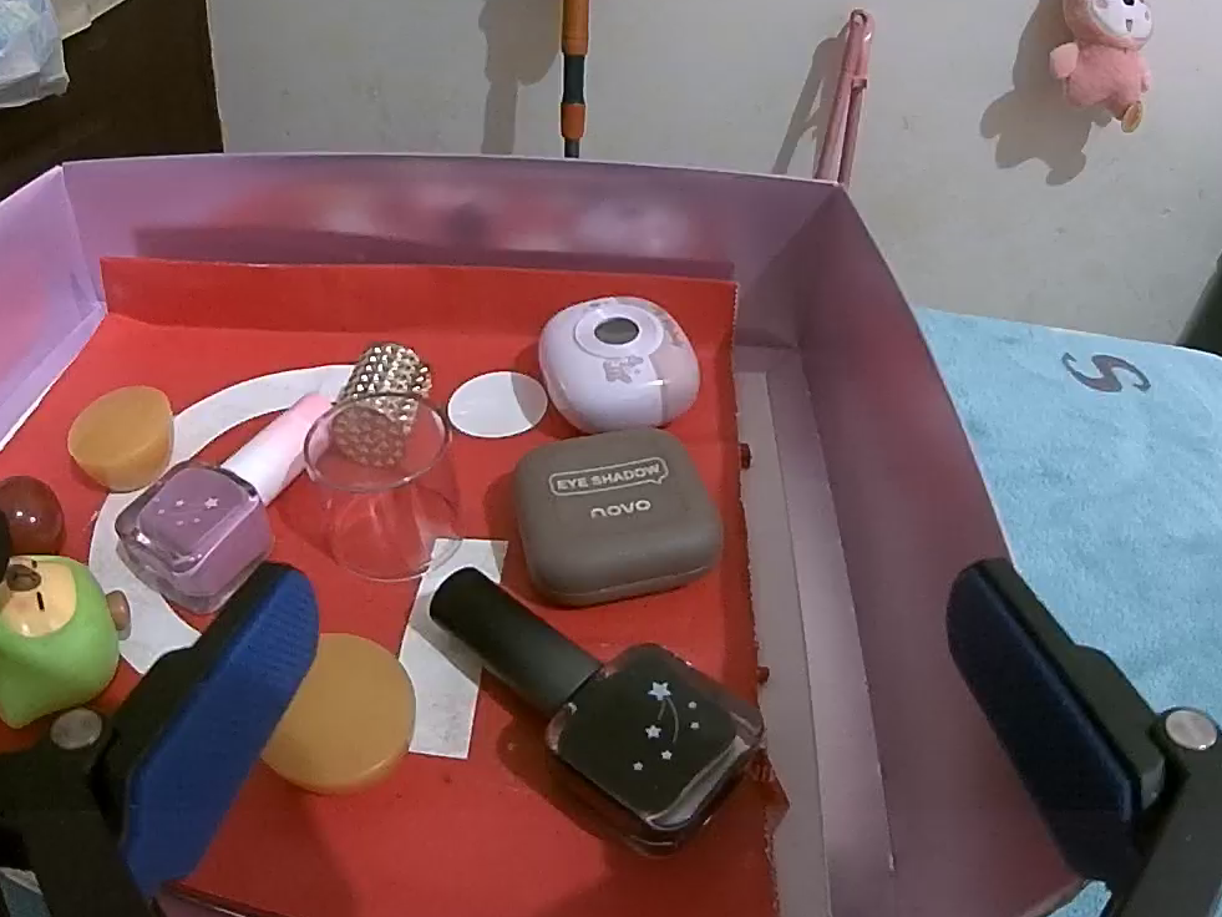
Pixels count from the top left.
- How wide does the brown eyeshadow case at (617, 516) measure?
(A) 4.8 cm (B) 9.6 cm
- A
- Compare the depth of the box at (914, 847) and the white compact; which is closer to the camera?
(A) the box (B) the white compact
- A
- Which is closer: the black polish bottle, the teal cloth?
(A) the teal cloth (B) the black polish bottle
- B
